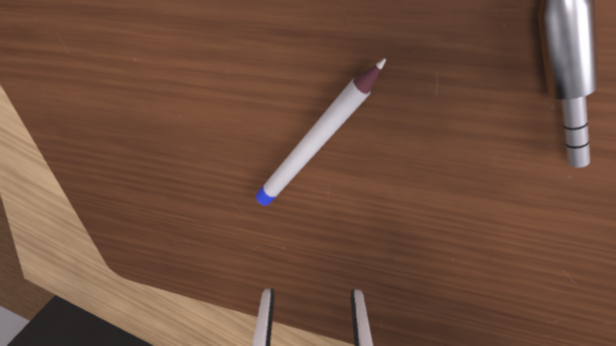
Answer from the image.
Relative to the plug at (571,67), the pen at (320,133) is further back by 4.4 centimetres.
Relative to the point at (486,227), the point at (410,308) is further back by 5.4 centimetres.
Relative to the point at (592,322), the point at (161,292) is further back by 13.0 centimetres.
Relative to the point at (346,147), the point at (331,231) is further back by 3.7 centimetres.
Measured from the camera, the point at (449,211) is 16.3 centimetres away.
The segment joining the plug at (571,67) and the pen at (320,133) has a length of 8.5 centimetres.
